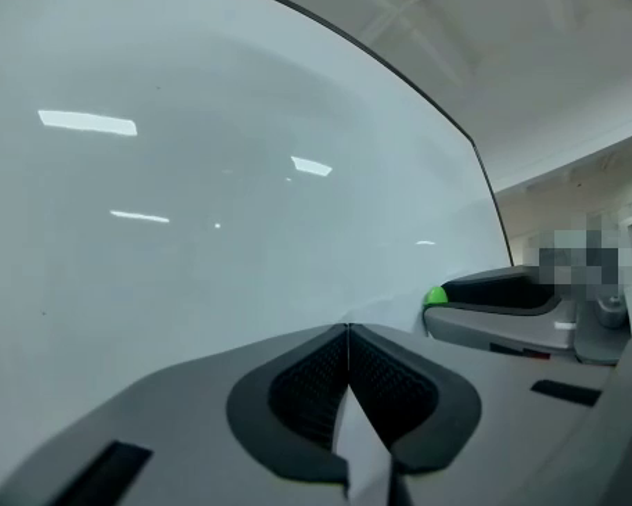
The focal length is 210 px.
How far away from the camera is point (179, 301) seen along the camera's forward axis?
0.081 meters

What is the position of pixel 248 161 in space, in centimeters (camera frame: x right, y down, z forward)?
(-3.8, -4.8, 10.6)

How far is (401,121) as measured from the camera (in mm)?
204

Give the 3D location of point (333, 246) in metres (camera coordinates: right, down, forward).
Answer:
(0.010, -0.004, 0.123)

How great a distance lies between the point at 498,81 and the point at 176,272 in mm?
3192

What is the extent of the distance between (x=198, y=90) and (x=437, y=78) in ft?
9.895

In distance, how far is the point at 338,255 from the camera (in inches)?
4.87

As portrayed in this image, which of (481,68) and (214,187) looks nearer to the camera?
(214,187)

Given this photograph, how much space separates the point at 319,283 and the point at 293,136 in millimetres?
93

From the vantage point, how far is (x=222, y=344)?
86 millimetres

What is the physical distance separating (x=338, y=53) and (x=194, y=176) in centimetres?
22.1

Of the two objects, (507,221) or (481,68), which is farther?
(507,221)

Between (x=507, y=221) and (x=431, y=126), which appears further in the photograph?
(x=507, y=221)

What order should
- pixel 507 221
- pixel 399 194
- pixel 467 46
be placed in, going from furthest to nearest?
pixel 507 221 > pixel 467 46 > pixel 399 194

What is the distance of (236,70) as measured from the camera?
109mm

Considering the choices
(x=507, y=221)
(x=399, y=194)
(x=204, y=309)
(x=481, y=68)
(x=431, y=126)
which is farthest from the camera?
(x=507, y=221)

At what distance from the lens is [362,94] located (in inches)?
6.87

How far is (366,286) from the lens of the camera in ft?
0.425

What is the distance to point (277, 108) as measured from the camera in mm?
121

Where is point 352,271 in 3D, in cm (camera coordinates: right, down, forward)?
(2.2, 1.1, 12.7)

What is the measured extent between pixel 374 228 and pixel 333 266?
4.7cm

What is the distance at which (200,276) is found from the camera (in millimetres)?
87

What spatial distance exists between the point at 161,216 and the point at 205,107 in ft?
0.219
